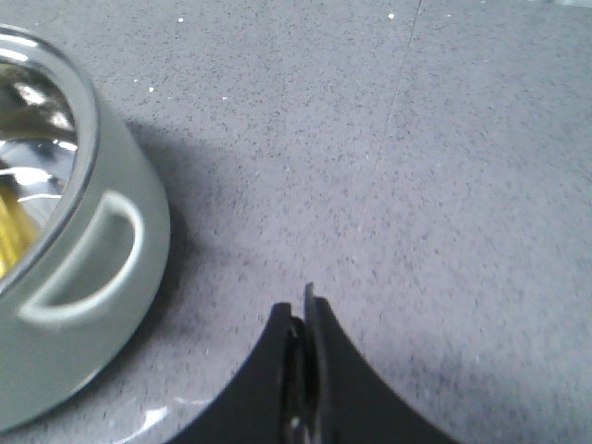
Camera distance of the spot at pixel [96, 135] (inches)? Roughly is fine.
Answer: 9 in.
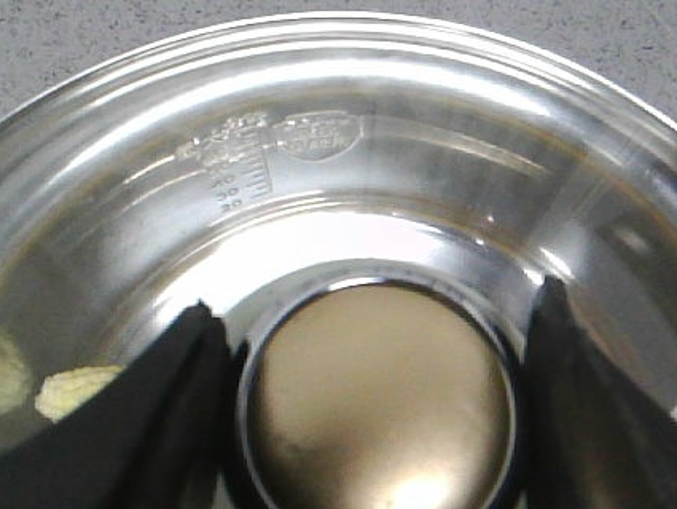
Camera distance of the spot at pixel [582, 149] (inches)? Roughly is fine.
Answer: 8 in.
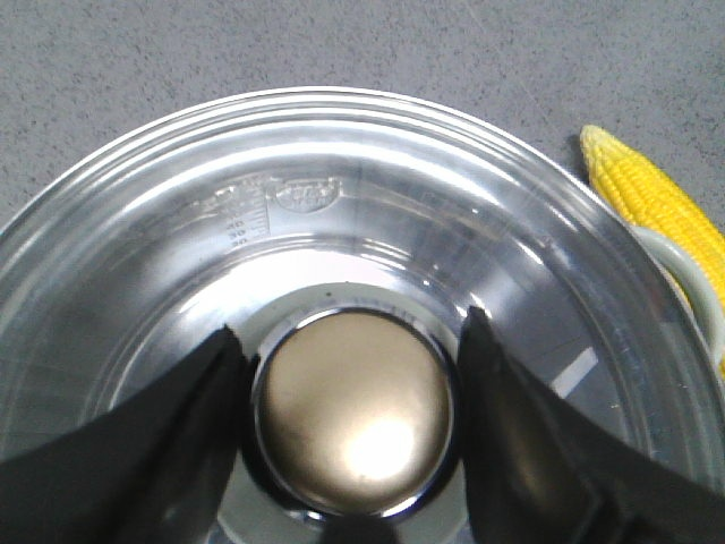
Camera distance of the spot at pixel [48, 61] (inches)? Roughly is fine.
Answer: 15 in.
